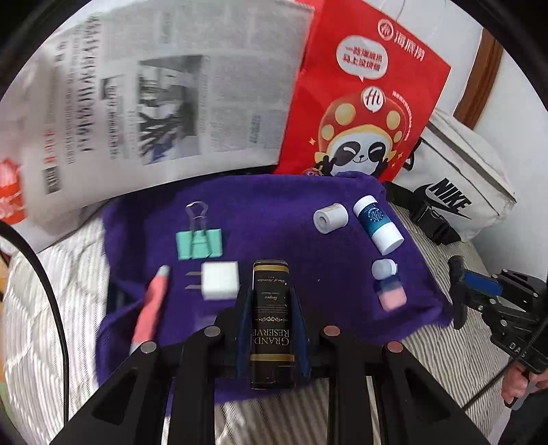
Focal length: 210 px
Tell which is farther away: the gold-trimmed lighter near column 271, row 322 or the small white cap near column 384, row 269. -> The small white cap
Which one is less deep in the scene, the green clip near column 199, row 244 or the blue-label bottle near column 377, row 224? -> The green clip
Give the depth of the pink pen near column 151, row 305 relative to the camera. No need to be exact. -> 0.15 m
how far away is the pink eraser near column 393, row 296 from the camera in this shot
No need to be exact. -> 0.19 m
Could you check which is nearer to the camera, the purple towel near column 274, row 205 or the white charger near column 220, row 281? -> The white charger
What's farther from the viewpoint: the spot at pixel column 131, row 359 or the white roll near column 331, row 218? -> The white roll near column 331, row 218
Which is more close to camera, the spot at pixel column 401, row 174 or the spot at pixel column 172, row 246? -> The spot at pixel column 172, row 246
